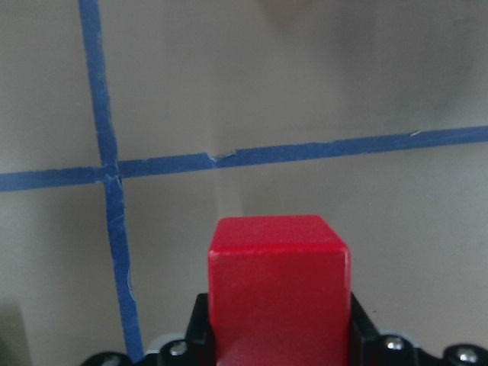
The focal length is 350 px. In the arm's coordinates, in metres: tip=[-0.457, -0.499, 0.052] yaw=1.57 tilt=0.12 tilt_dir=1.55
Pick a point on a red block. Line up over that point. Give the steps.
Red block: pixel (279, 290)
Going straight down, the gripper lands at: (273, 311)
Offset right in the image ≈ -0.004 m
Offset up in the image ≈ 0.024 m
Image right, in the arm's axes = (cos(yaw), sin(yaw)) = (cos(1.57), sin(1.57)) = (0.001, 1.000)
Image up, in the arm's axes = (-sin(yaw), cos(yaw)) = (-1.000, 0.001)
Move = offset right × image right + offset up × image up = -0.004 × (0.001, 1.000) + 0.024 × (-1.000, 0.001) = (-0.024, -0.004) m
New position = tip + move = (-0.457, -0.499) + (-0.024, -0.004) = (-0.481, -0.503) m
Length of the move = √((-0.024)² + (-0.004)²) = 0.024 m
Lined up before the move (within 0.02 m)? 0.024 ≥ 0.02, so no
